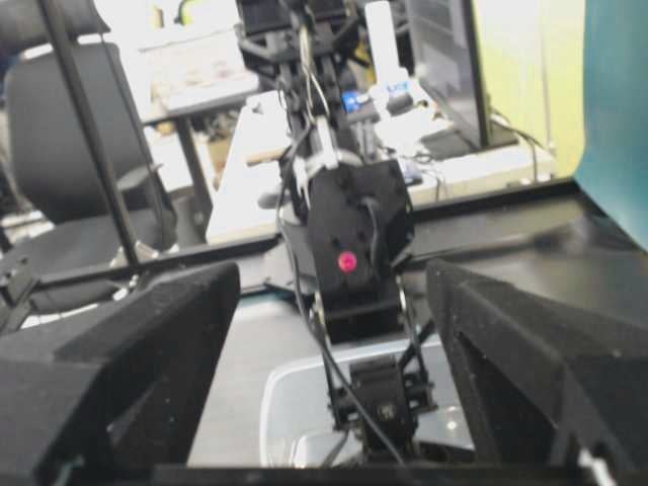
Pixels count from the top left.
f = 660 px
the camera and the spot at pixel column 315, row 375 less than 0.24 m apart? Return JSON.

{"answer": false}

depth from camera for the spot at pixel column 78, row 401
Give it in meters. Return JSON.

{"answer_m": 0.079}

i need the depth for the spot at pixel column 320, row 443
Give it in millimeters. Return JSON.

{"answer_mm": 511}

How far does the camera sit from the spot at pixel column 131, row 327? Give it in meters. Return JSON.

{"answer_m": 0.098}

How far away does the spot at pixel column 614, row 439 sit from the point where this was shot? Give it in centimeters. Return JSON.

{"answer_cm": 7.7}

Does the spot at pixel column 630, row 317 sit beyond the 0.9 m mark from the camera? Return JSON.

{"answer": false}

